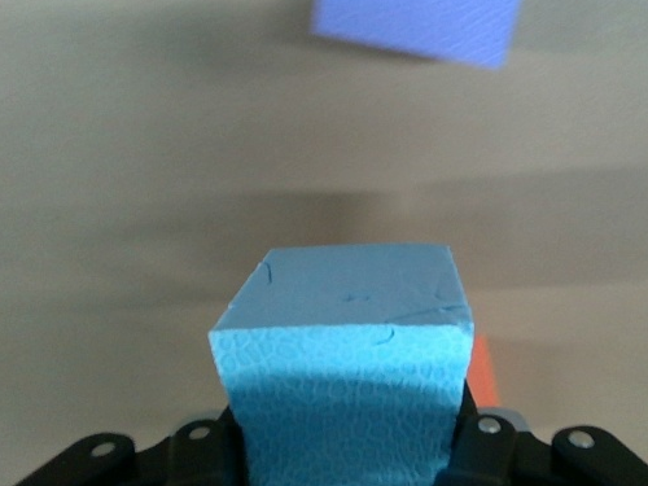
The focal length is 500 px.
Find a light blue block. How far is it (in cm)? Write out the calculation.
Location: (341, 346)
Endpoints: (220, 376), (464, 376)
Size in pixels = 464 - 220 = 244 px
Real size: about 5.5 cm
Depth = focal length * real size / size in pixels = 500 * 5.5 / 244 = 11.3 cm
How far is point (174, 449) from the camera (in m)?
0.109
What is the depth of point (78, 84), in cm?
23.5
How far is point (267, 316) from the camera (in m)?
0.113
